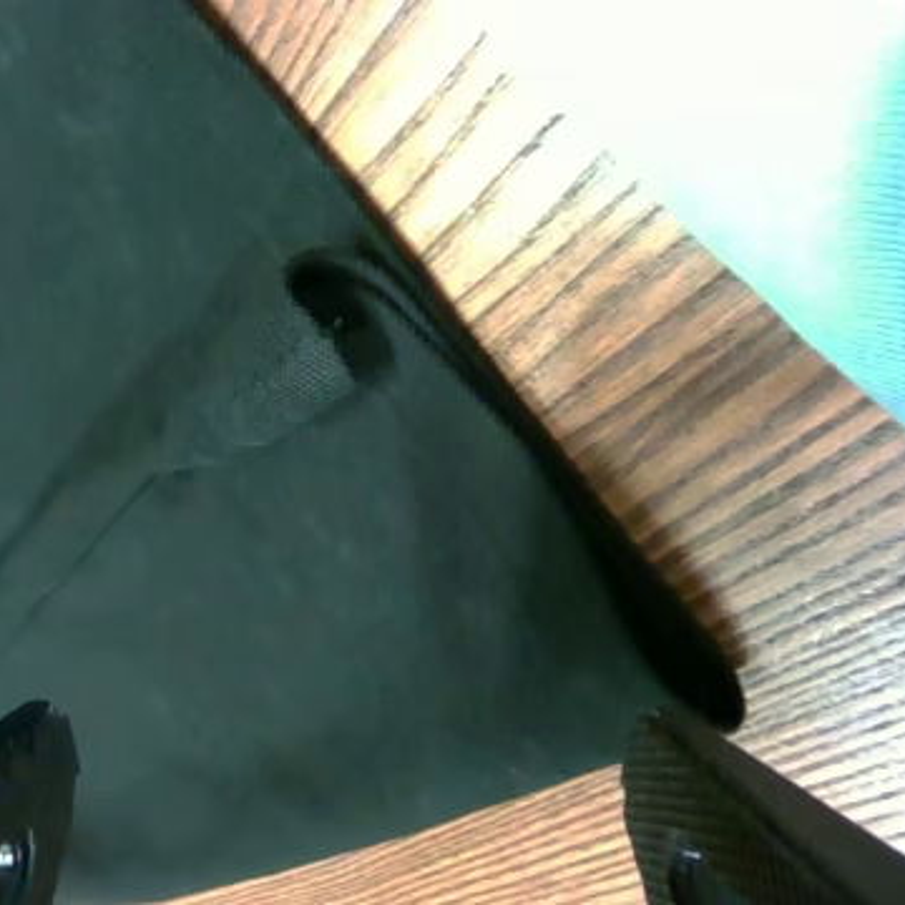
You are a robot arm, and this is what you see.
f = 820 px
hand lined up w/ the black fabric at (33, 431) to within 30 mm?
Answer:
No
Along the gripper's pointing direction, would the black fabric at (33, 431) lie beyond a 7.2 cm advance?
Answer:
Yes
